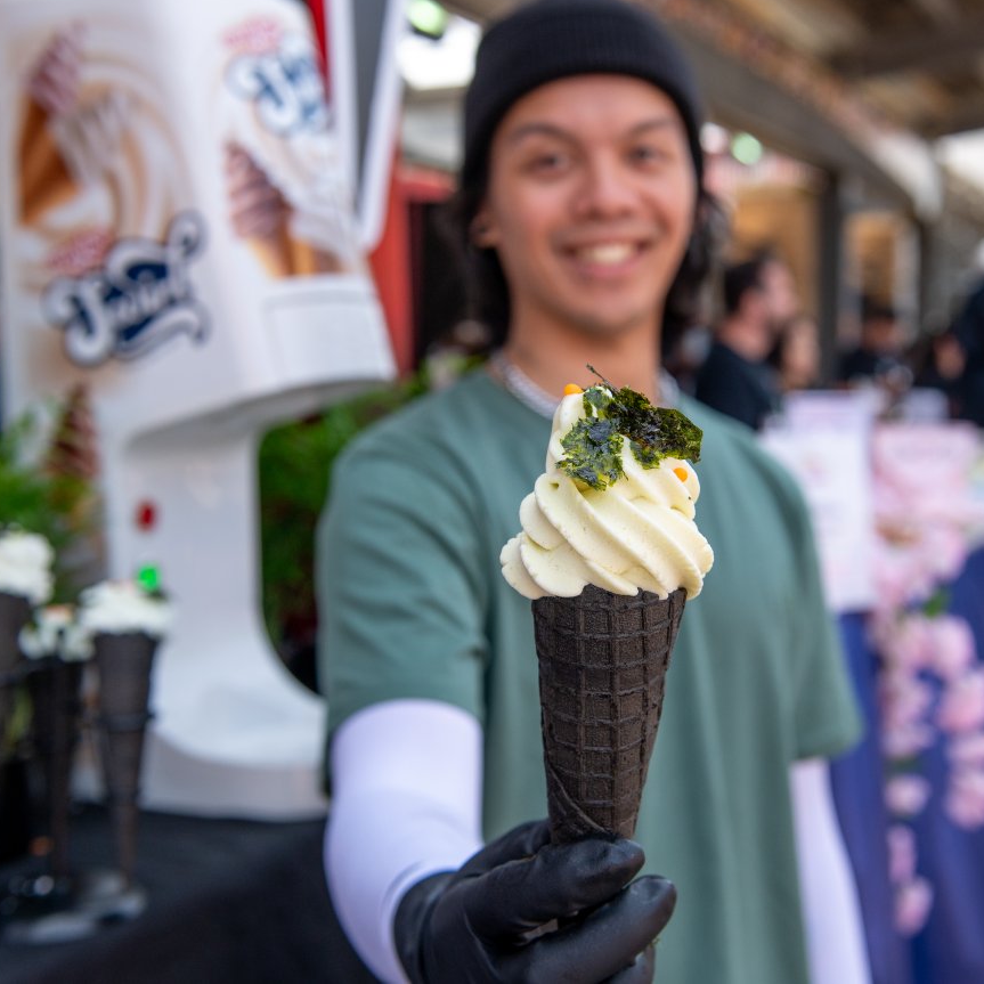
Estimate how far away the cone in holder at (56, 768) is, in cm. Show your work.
Endpoints: (71, 660), (55, 877)
True span ≈ 25.7 cm
Span in pixels = √((71 − 55)² + (877 − 660)²) = 218 px
Focal length ≈ 1070 px
Depth = focal length × true span ÷ span in pixels = 1070 × 25.7 ÷ 218 = 126.1 cm
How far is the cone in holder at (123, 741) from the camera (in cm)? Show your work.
Endpoints: (126, 632), (126, 880)
True span ≈ 29.5 cm
Span in pixels = 880 − 632 = 248 px
Depth = focal length × true span ÷ span in pixels = 1070 × 29.5 ÷ 248 = 127.3 cm
